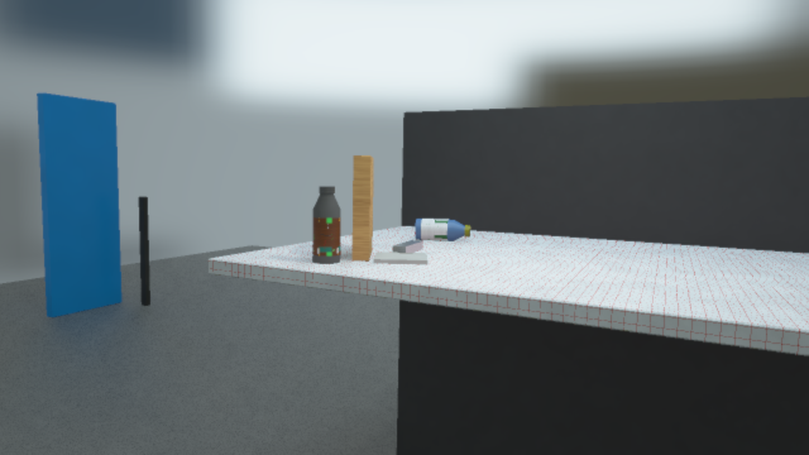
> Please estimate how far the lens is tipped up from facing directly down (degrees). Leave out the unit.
84
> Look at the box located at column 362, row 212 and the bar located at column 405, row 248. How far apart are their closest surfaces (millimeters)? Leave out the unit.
45
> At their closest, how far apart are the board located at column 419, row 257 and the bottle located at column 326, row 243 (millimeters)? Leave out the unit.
64
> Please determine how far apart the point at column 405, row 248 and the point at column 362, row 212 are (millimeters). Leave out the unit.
143
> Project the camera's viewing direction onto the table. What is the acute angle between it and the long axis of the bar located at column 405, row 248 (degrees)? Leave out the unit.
21
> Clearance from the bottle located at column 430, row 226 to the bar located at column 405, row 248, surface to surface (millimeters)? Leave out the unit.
145
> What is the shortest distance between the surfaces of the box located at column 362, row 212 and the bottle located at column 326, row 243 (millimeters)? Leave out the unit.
23
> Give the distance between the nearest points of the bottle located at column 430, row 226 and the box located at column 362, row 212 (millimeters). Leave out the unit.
211
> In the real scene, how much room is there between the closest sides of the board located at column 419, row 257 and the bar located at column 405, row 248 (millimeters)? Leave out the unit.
15
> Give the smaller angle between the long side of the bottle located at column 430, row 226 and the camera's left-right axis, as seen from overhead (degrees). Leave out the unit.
11
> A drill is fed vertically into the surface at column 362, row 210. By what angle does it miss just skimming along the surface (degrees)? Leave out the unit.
0
